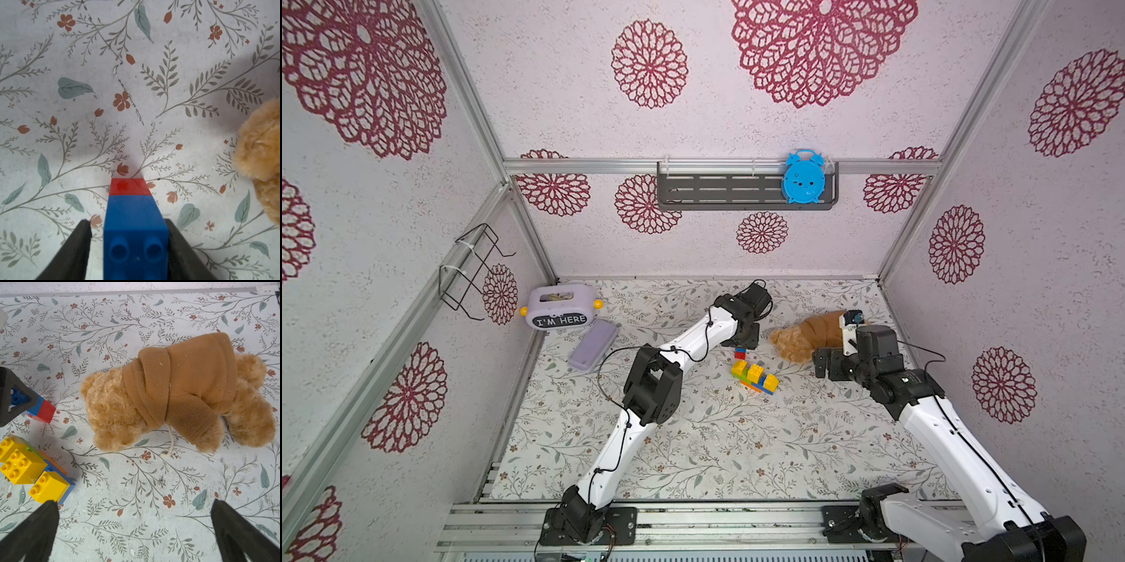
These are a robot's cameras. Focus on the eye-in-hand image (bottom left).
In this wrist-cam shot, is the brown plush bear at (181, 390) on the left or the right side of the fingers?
right
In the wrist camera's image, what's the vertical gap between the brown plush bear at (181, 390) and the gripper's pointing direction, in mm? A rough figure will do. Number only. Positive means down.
-26
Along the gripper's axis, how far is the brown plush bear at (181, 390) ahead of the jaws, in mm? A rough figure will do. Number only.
138
